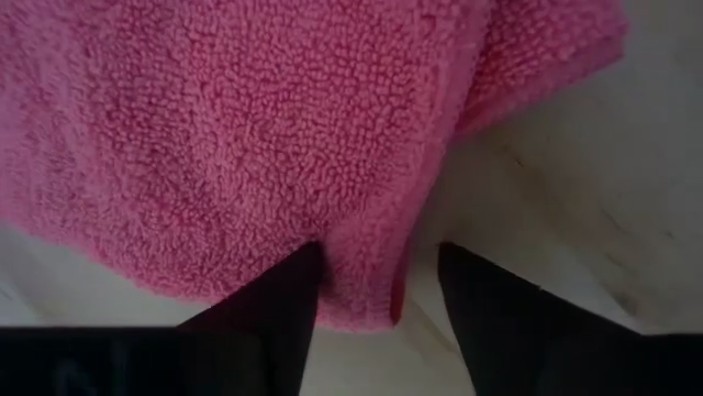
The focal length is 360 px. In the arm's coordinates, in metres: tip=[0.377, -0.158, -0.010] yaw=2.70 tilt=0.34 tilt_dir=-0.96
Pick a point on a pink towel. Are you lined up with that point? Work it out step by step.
Pink towel: pixel (227, 128)
Going straight down, the gripper lands at: (387, 263)
Offset right in the picture ≈ -0.044 m
Offset up in the picture ≈ 0.041 m
Picture right, in the arm's axes = (cos(yaw), sin(yaw)) = (cos(2.70), sin(2.70)) = (-0.904, 0.427)
Picture up, in the arm's axes = (-sin(yaw), cos(yaw)) = (-0.427, -0.904)
Move = offset right × picture right + offset up × picture up = -0.044 × (-0.904, 0.427) + 0.041 × (-0.427, -0.904) = (0.022, -0.056) m
Target = tip + move = (0.377, -0.158) + (0.022, -0.056) = (0.399, -0.214) m
Length of the move = √(0.022² + (-0.056)²) = 0.060 m
Lined up (within 0.02 m)? 0.060 ≥ 0.02, so no
